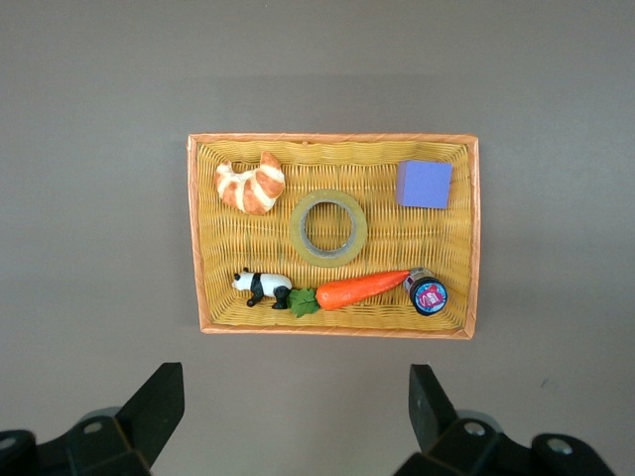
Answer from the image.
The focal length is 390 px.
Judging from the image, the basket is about forty centimetres long.
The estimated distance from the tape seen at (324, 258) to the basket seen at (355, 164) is fifteen centimetres.
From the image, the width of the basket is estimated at twenty-eight centimetres.
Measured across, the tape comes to eleven centimetres.
